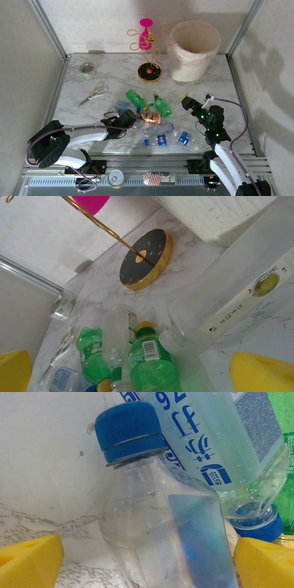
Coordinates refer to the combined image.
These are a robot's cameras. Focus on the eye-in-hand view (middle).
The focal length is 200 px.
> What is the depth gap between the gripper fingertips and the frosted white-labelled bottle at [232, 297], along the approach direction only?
4.5 inches
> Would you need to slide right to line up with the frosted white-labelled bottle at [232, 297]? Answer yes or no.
yes
